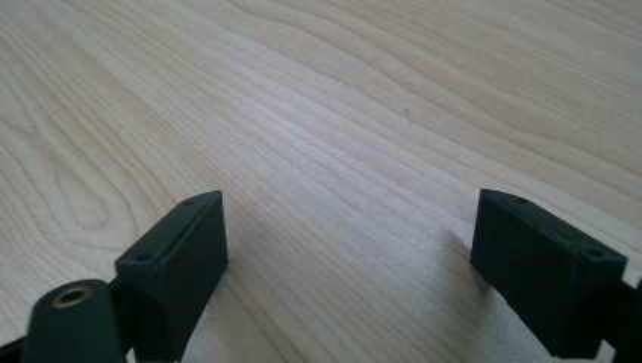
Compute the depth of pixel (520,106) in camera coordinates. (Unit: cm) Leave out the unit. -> 13.7
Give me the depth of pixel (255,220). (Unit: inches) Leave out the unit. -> 4.3
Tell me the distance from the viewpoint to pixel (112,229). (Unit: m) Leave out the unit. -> 0.107
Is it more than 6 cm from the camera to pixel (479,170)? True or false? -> True.
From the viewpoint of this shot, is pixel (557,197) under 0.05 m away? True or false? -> False.
